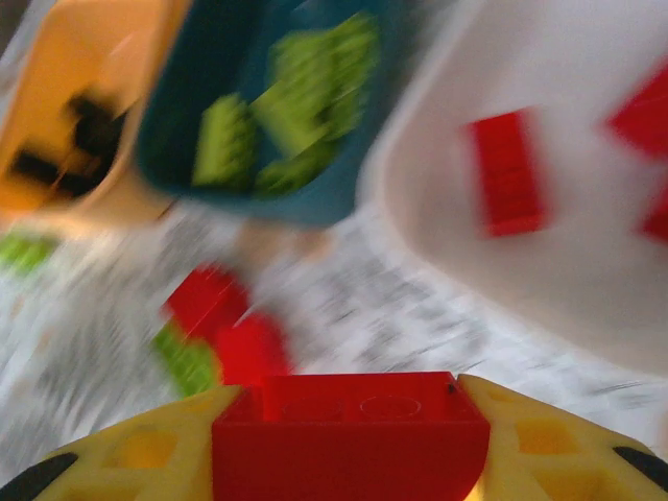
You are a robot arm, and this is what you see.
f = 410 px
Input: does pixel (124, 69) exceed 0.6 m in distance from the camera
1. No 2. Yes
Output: 1
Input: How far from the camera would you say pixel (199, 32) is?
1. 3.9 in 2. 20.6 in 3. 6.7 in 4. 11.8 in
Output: 4
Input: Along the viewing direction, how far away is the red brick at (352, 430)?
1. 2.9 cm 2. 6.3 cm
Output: 2
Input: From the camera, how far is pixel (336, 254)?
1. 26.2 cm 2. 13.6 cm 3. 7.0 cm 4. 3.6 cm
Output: 1
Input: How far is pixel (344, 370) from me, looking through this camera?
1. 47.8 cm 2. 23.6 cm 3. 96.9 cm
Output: 2
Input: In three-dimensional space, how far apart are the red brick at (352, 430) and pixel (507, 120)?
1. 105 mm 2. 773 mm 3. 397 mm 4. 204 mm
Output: 4
